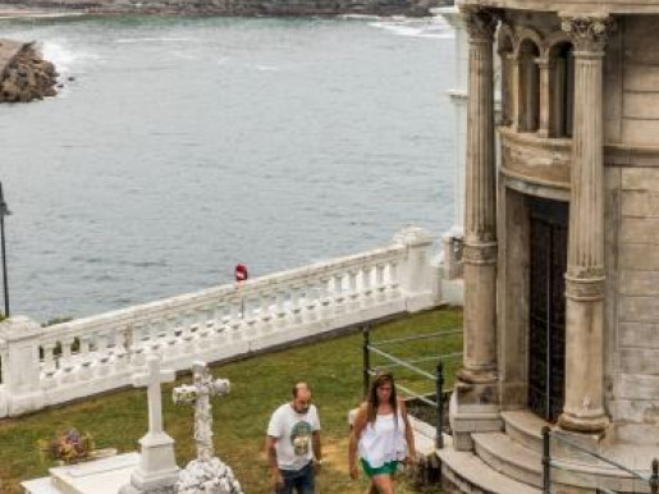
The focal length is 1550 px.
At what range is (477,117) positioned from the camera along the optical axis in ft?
52.6

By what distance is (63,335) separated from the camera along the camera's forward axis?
19564mm

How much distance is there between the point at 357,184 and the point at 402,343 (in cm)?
4302

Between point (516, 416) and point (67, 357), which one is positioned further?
point (67, 357)

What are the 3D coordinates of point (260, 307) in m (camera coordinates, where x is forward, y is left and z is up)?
(21.79, 0.96, -0.85)

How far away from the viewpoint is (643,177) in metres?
14.6

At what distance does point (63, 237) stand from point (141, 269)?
5.99m

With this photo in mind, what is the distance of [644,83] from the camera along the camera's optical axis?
1453 centimetres

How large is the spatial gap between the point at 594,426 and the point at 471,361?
1947 mm

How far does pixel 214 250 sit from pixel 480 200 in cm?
3674

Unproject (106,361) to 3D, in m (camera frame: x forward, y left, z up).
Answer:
(19.89, 2.80, -1.45)

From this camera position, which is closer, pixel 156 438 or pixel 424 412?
pixel 156 438

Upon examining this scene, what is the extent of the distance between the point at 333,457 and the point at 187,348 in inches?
174

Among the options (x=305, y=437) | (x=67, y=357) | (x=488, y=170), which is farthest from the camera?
(x=67, y=357)

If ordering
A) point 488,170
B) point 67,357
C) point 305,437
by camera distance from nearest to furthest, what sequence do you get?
point 305,437, point 488,170, point 67,357

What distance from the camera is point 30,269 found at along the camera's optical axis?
48635mm

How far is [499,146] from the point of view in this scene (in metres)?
16.2

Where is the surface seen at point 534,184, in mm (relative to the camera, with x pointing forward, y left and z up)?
(15367, -2048, 621)

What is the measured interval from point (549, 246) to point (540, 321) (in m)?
0.82

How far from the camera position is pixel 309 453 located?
13788 mm

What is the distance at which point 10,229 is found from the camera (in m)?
54.9

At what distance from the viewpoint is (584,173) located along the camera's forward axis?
14.5 m

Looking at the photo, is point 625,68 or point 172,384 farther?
point 172,384
